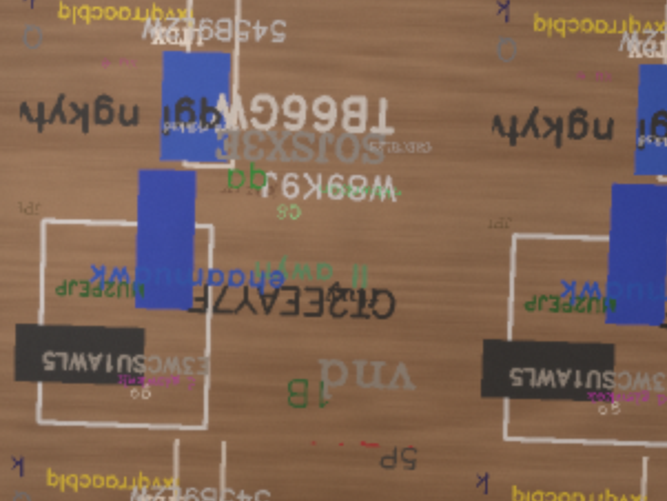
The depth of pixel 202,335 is 0.261m.
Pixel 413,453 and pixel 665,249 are 0.108m apart.
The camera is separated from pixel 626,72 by 0.280m.
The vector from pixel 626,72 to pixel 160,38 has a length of 0.154m.
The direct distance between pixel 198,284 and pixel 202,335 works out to 0.017m.
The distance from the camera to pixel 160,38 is 0.260m.
